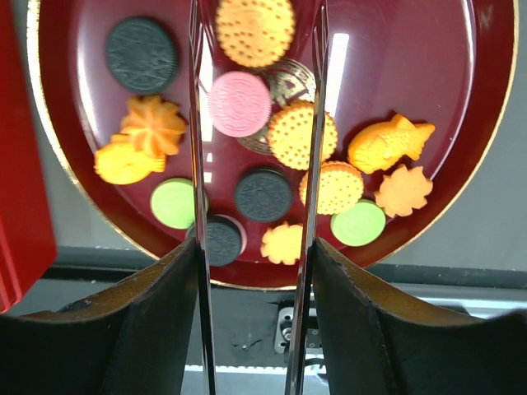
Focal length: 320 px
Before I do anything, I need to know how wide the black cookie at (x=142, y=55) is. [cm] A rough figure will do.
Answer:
About 4 centimeters.
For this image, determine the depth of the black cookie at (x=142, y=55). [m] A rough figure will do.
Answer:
About 0.20 meters.
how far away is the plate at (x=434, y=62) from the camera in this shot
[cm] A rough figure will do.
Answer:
About 22 centimeters.
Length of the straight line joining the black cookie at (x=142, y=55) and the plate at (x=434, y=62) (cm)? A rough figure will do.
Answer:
About 19 centimeters.
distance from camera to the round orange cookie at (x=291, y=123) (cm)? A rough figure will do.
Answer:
About 22 centimeters.
